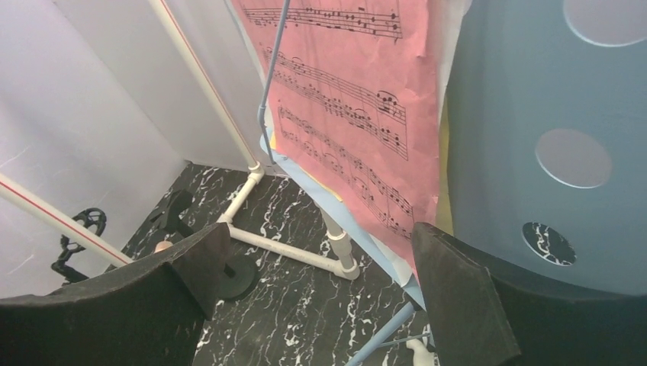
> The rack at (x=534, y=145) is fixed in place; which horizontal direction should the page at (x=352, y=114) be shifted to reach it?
right
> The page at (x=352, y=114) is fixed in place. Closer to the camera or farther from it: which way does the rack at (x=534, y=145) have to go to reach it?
farther
